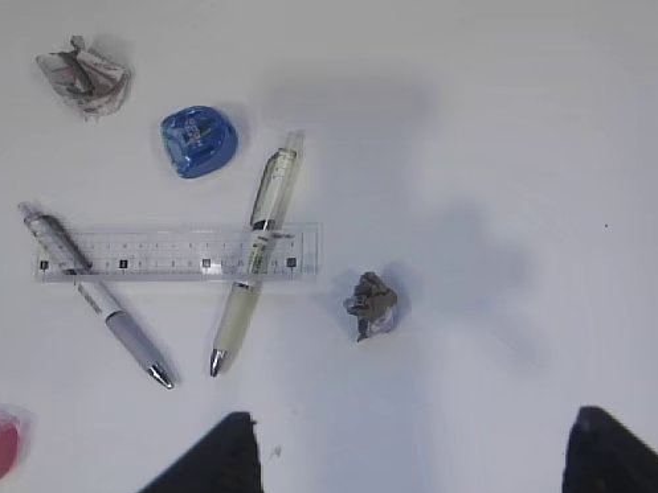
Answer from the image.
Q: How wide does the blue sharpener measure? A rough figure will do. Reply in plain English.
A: Around 4 cm, I'd say.
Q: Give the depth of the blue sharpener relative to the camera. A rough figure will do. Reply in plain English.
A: Looks like 38 cm.
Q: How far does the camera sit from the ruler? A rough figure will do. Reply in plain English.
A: It's 38 cm away.
